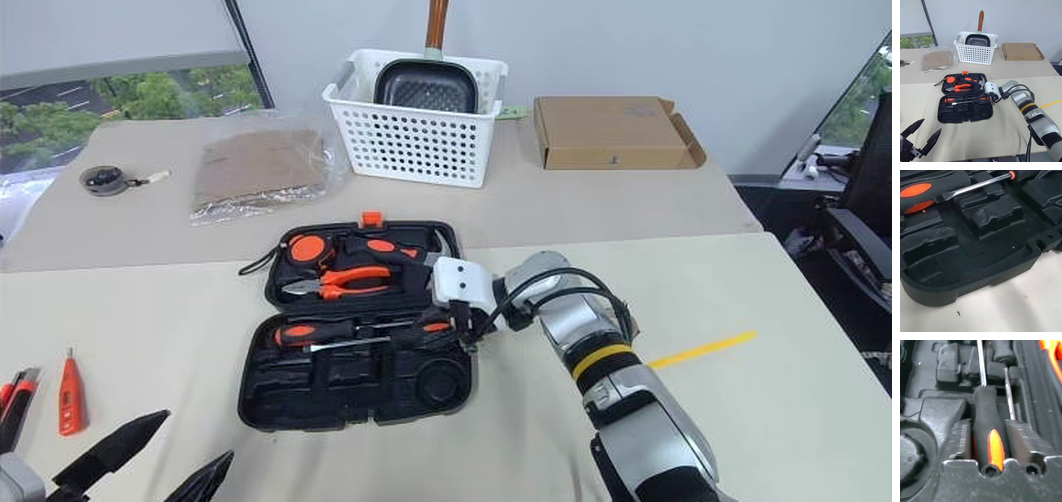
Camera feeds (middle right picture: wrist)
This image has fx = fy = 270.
Judging by eye, pixel column 1034, row 300 is 22 cm from the camera.
The estimated depth of pixel column 1044, row 212 from the camera is 26 cm.
From where the picture was taken, pixel column 1047, row 330 is about 20 cm away.
The depth of pixel column 1020, row 317 is 21 cm.
The distance of pixel column 1039, row 271 from pixel column 1044, row 212 is about 6 cm.
The camera sees pixel column 1039, row 271 at a depth of 23 cm.
The vector from pixel column 1026, row 248 to pixel column 995, row 306 has a length of 5 cm.
